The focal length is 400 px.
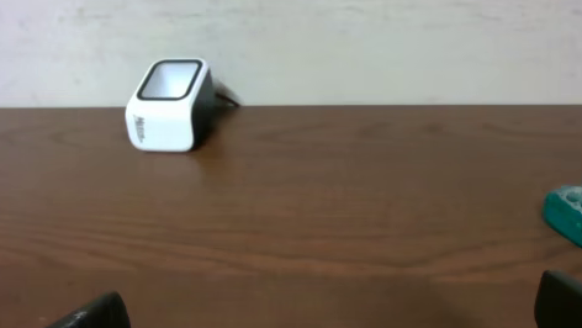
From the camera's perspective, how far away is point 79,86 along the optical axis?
2.127ft

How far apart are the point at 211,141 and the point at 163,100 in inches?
3.13

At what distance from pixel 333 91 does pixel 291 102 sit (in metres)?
0.07

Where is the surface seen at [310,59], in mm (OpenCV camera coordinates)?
(28, -147, 566)

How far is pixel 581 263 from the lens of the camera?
308 millimetres

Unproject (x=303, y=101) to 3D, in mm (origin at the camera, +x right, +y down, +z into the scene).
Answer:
(21, -93, 602)

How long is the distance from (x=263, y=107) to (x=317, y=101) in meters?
0.08

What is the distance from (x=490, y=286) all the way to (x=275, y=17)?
419 millimetres

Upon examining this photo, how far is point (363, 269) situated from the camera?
1.067 ft

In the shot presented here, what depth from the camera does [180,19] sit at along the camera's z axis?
0.57 meters

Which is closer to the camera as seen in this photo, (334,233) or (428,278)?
(428,278)

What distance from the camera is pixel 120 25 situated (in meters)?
0.59

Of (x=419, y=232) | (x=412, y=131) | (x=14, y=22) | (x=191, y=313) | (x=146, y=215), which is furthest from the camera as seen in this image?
(x=14, y=22)

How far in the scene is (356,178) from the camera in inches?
17.24

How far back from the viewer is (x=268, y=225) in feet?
1.26

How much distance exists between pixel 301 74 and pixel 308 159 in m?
0.16

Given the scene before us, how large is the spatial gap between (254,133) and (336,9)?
19.6cm

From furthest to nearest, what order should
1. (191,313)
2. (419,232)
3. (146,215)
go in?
(146,215), (419,232), (191,313)

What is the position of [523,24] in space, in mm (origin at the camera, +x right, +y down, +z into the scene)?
(308, -186, 509)

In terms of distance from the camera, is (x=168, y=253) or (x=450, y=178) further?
(x=450, y=178)

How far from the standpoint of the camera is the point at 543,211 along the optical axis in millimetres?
348

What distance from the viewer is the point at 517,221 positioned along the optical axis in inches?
14.10

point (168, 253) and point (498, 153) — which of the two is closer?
point (168, 253)
